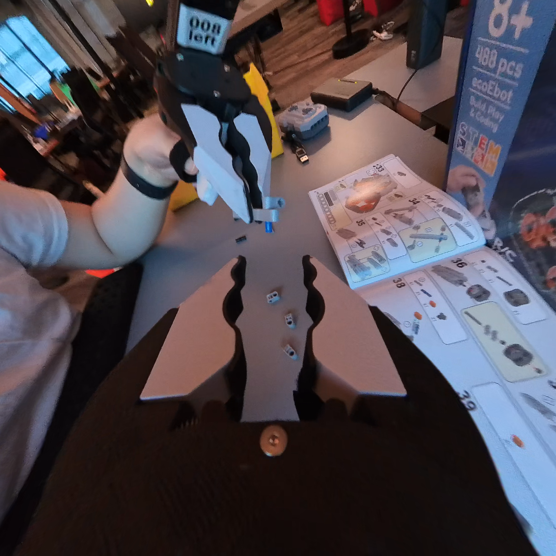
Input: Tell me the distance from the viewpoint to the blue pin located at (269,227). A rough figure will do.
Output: It's about 7 inches away.
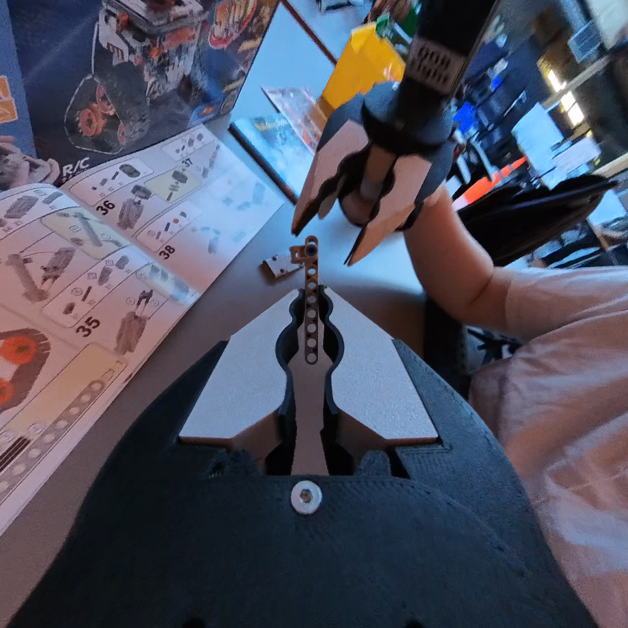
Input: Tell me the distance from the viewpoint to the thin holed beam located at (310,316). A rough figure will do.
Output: It's about 5 inches away.
